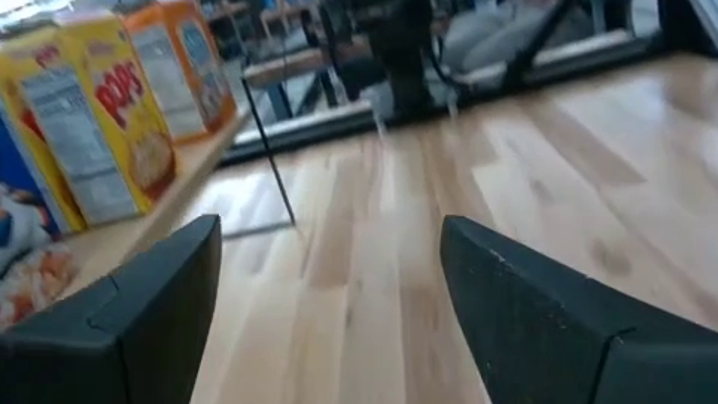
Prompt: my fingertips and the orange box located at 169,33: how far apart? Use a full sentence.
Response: The distance separating the orange box located at 169,33 from the fingertips is 33.6 centimetres.

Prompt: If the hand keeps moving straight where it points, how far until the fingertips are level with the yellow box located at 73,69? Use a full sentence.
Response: To be level with the yellow box located at 73,69, the gripper must still advance 17.1 centimetres.

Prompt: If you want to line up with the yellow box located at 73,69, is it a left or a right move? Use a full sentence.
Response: Compared with the jaws, the yellow box located at 73,69 is off to the left.

